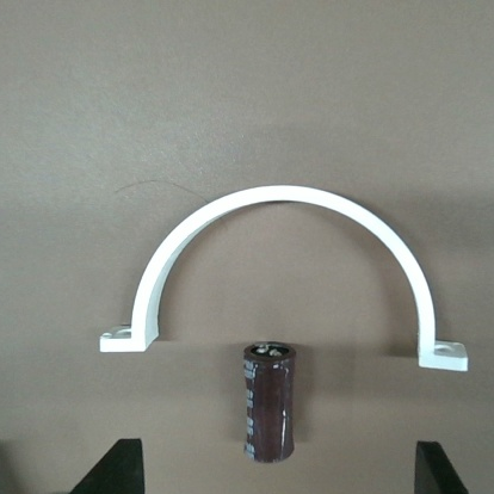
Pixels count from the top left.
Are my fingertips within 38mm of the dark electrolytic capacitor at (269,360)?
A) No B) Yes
A
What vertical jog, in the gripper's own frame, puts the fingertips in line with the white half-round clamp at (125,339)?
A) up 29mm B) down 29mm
A
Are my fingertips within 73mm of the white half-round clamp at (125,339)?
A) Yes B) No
B
